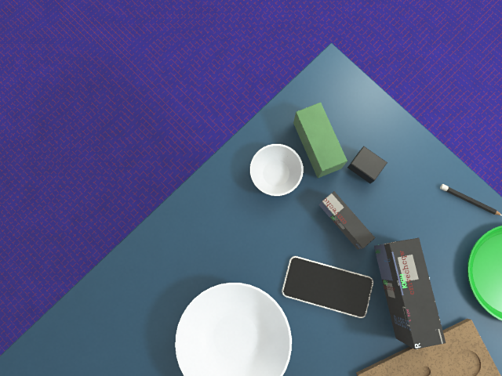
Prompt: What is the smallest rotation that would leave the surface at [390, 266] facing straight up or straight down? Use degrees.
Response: roughly 90 degrees

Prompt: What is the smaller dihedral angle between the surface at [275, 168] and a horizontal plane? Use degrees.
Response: roughly 0 degrees

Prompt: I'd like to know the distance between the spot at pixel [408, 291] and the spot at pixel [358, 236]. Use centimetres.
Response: roughly 11.6 cm

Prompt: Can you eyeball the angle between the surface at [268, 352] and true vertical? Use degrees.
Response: roughly 52 degrees

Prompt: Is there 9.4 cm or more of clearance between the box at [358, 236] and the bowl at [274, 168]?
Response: no

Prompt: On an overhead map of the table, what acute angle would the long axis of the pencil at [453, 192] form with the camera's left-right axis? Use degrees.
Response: roughly 27 degrees

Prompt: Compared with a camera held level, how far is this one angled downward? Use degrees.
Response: roughly 80 degrees

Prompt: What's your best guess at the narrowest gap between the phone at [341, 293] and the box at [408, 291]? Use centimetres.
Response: roughly 1.7 cm

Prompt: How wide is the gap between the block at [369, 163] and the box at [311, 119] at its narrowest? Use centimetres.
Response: roughly 1.1 cm

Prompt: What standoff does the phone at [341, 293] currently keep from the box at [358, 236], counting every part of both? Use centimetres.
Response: roughly 4.0 cm

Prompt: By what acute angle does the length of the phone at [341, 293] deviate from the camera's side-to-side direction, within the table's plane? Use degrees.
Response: roughly 16 degrees

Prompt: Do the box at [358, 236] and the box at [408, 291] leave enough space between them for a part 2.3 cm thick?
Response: no

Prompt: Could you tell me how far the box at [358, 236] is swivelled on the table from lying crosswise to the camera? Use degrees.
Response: roughly 50 degrees

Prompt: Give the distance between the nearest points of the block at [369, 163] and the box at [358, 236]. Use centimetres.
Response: roughly 5.9 cm

